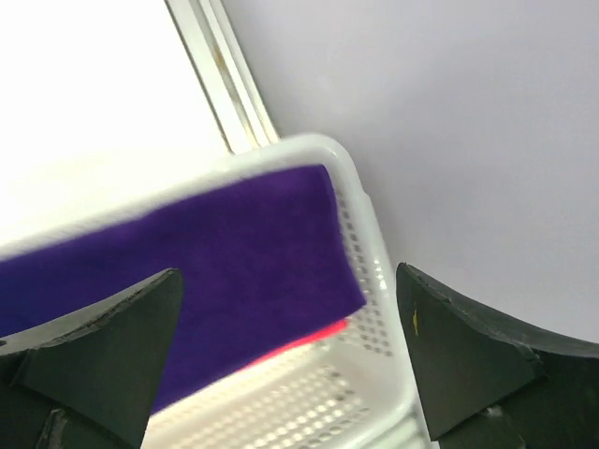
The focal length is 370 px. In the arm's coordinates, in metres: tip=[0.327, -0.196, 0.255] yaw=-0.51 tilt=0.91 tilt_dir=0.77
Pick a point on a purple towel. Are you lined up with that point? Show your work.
Purple towel: at (255, 243)
Where the gripper would land if it went straight down: (227, 248)
Error right in the image ~ 0.023 m
Error up in the image ~ 0.004 m
Image right, in the arm's axes = (cos(yaw), sin(yaw)) = (cos(-0.51), sin(-0.51)) = (0.873, -0.488)
Image up, in the arm's axes = (-sin(yaw), cos(yaw)) = (0.488, 0.873)
Move = error right * image right + error up * image up = 0.023 * (0.873, -0.488) + 0.004 * (0.488, 0.873) = (0.022, -0.008) m
Target = tip + move = (0.327, -0.196) + (0.022, -0.008) = (0.349, -0.204) m
Length of the move = sqrt(0.022**2 + (-0.008)**2) = 0.023 m
Lined up (within 0.02 m)? 0.023 >= 0.02, so no
